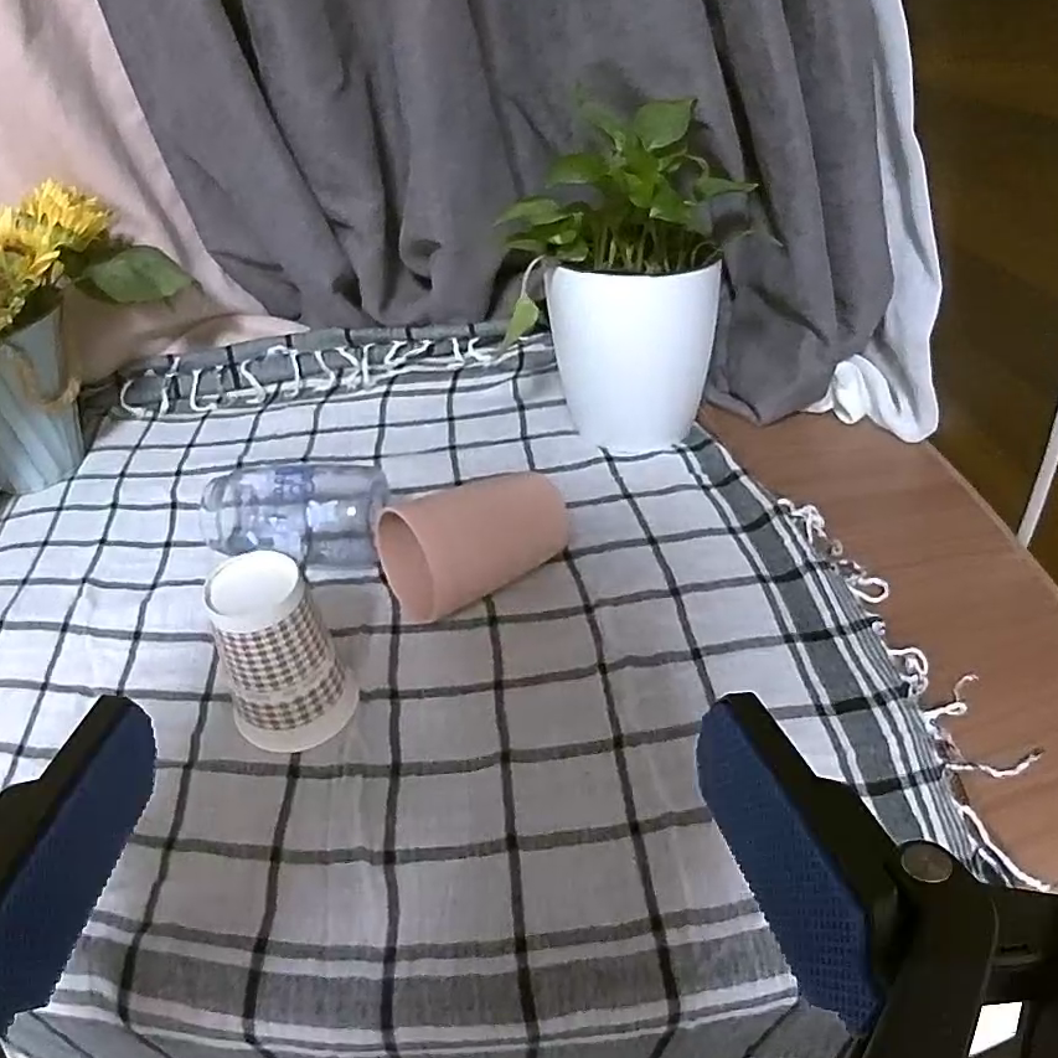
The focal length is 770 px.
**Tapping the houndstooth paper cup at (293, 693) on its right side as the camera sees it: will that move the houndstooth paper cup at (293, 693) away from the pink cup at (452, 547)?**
Yes

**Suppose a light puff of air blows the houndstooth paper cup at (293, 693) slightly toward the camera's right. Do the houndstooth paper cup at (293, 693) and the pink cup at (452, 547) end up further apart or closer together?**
Closer together

